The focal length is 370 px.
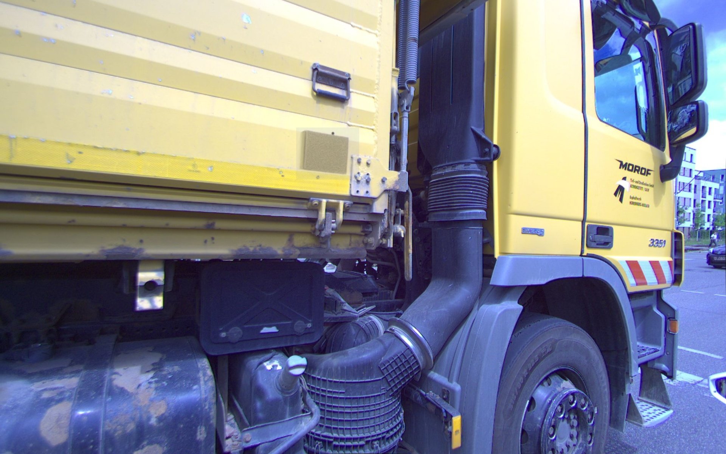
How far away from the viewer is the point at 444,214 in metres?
1.63

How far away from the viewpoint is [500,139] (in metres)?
1.68

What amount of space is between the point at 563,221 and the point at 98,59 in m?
1.86

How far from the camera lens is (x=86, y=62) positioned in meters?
1.07

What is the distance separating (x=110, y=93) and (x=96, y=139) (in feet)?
0.45

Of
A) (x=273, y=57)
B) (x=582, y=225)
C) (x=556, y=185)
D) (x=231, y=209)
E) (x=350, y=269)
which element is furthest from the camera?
(x=350, y=269)

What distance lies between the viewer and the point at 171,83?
1.22 metres

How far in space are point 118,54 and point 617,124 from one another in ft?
7.70

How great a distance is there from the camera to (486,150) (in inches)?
64.4

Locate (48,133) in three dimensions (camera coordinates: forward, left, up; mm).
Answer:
(1015, 866, 252)

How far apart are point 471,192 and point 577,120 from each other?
68 centimetres

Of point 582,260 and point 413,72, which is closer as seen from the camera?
point 413,72

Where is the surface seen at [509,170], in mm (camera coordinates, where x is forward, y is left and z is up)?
(1474, -568, 225)

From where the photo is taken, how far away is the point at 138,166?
3.83ft

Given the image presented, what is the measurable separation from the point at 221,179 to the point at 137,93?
13.6 inches

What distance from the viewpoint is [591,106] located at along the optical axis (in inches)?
72.9

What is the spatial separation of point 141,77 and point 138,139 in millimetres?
186

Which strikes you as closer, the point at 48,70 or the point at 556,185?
the point at 48,70

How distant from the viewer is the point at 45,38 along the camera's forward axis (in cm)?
101

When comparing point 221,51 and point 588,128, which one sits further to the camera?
point 588,128

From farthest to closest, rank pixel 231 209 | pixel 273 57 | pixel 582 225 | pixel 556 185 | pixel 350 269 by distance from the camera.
pixel 350 269
pixel 582 225
pixel 556 185
pixel 273 57
pixel 231 209

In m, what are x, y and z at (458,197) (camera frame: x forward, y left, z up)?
(1.58, -0.40, 0.13)

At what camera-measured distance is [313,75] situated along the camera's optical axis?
1060mm
